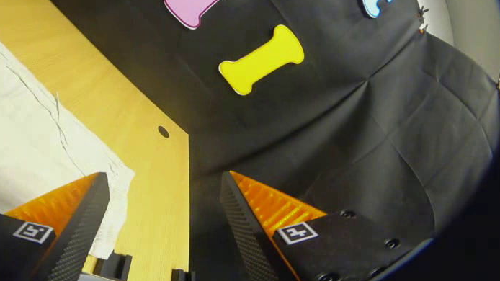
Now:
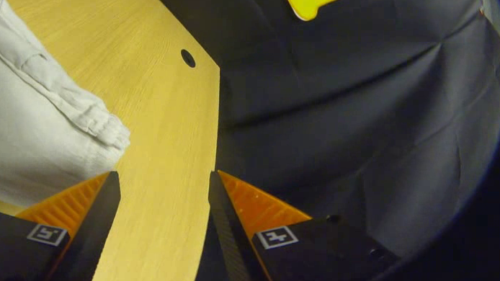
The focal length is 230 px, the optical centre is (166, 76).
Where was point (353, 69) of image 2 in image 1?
[289, 119]
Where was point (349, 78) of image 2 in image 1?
[289, 126]
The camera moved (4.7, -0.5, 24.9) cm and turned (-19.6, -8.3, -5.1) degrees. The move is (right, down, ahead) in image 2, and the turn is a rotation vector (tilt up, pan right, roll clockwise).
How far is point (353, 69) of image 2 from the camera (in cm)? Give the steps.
Same point in image 1: (289, 119)
Lens distortion: too large to triangulate
Depth by eye ≈ 53.0 cm
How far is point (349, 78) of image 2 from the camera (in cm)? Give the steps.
Same point in image 1: (289, 126)
Lens distortion: too large to triangulate
Depth by eye ≈ 55.5 cm
